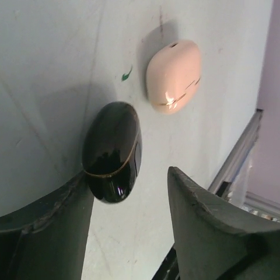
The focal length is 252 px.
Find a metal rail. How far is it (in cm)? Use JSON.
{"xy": [236, 157], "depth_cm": 48.7}
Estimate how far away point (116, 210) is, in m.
0.19
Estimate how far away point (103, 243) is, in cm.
18.8
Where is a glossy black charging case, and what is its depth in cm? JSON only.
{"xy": [112, 152], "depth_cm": 11.8}
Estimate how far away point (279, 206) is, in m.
0.69
